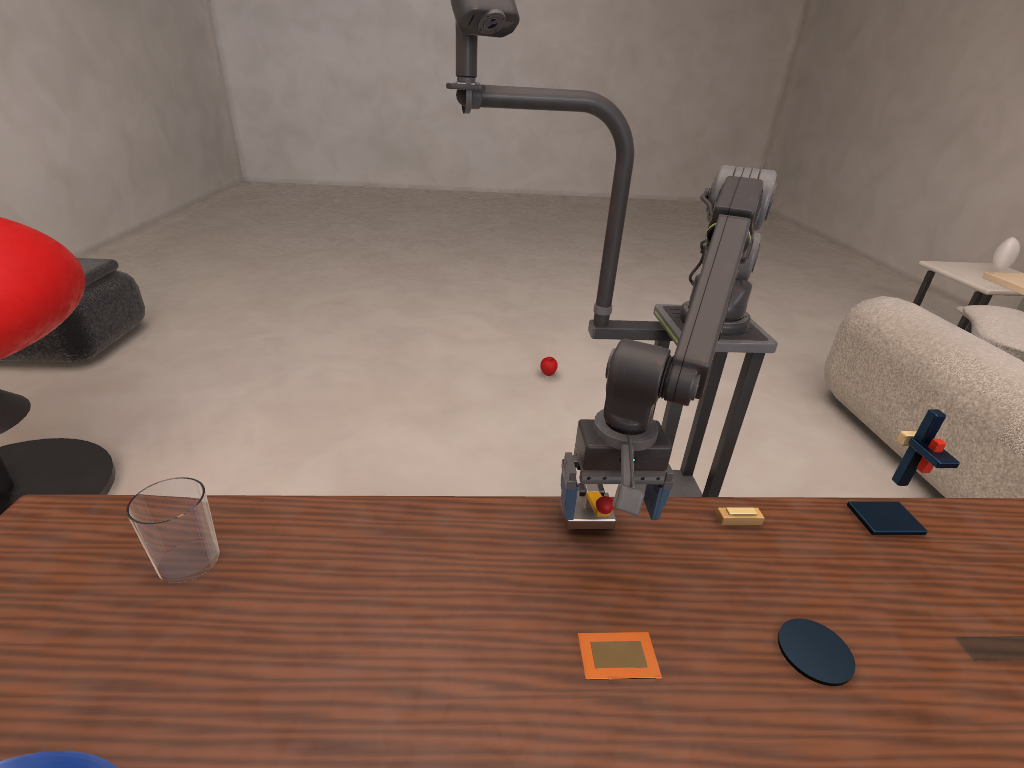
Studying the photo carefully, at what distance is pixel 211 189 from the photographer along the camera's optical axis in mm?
5836

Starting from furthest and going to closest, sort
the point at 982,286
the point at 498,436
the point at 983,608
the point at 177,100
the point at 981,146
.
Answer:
the point at 177,100 > the point at 981,146 > the point at 982,286 > the point at 498,436 > the point at 983,608

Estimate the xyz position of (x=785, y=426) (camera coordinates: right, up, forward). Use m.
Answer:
(1.249, -0.194, 2.423)

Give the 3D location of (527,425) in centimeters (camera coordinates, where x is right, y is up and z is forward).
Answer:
(6.8, -18.2, 232.2)

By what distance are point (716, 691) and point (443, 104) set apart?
271.90 inches

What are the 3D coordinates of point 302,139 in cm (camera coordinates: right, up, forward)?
(-253.9, 296.3, 642.8)

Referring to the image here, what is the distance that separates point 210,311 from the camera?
318.6cm

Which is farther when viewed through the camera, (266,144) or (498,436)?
(266,144)

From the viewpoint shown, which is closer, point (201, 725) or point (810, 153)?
point (201, 725)

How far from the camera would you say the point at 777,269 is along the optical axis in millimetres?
4546

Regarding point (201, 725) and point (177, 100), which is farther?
point (177, 100)

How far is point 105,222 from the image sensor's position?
418.1cm

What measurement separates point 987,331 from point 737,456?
1.173m

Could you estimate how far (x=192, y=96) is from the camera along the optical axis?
541.4 centimetres

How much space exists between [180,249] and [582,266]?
10.461 ft

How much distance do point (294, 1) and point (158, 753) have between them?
7.214 metres

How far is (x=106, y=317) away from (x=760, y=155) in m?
7.147

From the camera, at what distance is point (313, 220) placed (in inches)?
202.84

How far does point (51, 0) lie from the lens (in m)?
3.615

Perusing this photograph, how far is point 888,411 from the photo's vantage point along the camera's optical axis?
7.168ft

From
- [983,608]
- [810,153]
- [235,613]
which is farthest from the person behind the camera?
[810,153]

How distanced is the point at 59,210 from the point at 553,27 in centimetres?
512.7

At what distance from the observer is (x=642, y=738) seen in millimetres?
497
